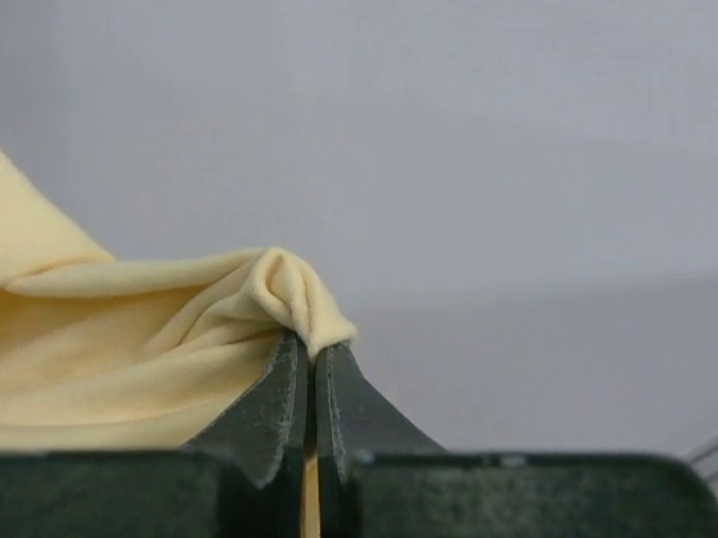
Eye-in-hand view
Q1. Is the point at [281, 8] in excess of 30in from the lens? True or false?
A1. false

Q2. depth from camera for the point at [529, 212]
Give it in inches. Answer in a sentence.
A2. From the lens, the point at [529, 212] is about 22in away.

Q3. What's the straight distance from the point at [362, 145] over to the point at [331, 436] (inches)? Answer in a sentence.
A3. A string stretched from the point at [362, 145] to the point at [331, 436] would measure 20in.

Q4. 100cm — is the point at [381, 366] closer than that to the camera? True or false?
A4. true

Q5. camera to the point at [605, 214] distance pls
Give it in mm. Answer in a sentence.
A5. The z-distance from the camera to the point at [605, 214] is 553mm.

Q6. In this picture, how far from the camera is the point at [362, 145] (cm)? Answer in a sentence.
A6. The point at [362, 145] is at a depth of 57cm.

